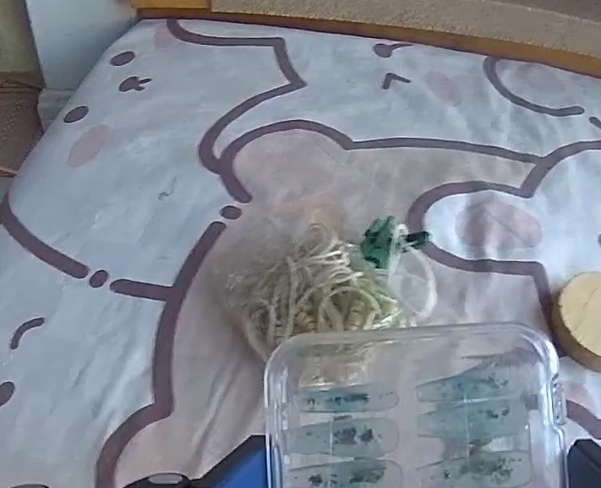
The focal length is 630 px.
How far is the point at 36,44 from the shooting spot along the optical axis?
63.6 cm

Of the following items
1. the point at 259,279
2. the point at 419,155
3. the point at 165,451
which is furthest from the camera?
the point at 419,155

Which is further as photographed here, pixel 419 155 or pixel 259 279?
pixel 419 155

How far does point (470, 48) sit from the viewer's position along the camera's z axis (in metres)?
0.553

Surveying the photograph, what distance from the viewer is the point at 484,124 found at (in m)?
0.488

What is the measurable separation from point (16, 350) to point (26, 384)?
0.026 metres

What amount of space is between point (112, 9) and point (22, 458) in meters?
0.450

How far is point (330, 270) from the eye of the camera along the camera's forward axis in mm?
343

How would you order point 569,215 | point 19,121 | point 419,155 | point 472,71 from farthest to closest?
point 19,121 → point 472,71 → point 419,155 → point 569,215

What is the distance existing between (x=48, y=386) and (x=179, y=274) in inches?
4.18

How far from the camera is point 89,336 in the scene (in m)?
0.361

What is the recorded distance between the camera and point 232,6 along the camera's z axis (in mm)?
553

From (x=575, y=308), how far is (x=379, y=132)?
0.205 m

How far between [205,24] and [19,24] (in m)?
0.262

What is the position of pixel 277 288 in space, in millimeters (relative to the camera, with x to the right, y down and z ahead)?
(-13, 24, 351)

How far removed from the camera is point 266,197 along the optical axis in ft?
1.409

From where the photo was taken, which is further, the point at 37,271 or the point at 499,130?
the point at 499,130

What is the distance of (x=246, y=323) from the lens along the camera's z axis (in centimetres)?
35.6

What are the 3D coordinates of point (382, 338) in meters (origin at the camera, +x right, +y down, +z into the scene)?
(0.018, 0.021, 0.141)

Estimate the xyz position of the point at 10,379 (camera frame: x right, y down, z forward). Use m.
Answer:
(-0.176, 0.075, 0.343)

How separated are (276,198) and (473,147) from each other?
15.9 centimetres

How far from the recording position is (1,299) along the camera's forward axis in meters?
0.380

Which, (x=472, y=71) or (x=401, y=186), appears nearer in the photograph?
(x=401, y=186)
